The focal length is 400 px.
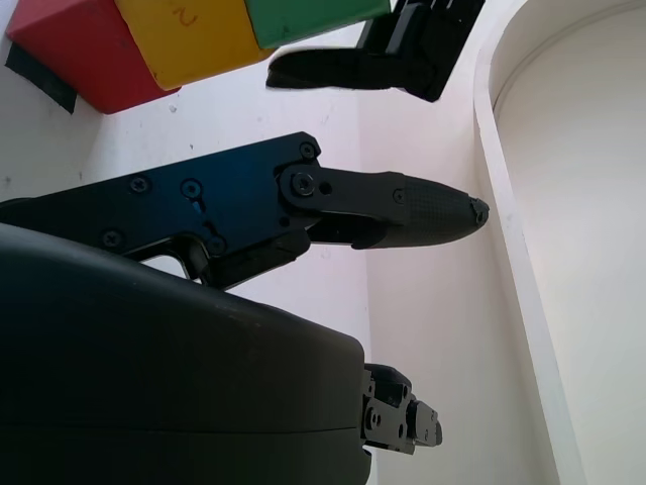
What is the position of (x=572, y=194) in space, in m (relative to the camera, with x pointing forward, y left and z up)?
(0.868, -0.532, 0.108)

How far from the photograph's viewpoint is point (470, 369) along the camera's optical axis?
71.6cm

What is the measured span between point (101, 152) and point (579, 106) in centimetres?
109.3

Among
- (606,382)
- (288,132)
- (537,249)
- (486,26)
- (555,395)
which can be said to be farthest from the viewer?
(486,26)

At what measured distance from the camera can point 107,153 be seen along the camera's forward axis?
0.196 metres

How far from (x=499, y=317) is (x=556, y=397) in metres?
0.197

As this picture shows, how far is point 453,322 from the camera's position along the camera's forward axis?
2.477 feet

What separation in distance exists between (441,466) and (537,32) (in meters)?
1.057

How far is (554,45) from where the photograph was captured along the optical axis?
106.5 cm

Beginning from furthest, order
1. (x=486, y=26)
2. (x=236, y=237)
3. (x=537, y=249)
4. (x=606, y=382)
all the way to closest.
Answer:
(x=486, y=26) → (x=537, y=249) → (x=606, y=382) → (x=236, y=237)

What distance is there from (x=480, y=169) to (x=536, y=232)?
0.607 feet

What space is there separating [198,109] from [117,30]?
0.407 ft

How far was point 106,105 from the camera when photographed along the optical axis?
18.8cm

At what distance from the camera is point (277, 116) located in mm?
419

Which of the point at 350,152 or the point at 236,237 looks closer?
the point at 236,237

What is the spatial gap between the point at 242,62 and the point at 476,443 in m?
0.712

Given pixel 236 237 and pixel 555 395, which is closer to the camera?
pixel 236 237

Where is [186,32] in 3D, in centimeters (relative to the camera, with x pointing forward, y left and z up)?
(15.5, 5.7, 8.3)

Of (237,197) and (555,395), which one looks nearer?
(237,197)

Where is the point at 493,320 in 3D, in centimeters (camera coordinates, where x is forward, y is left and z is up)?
(74.0, -30.2, -14.5)

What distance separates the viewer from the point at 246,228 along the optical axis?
8.7 cm

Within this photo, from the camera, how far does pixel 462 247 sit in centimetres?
81.3

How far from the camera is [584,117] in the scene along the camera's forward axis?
0.944m
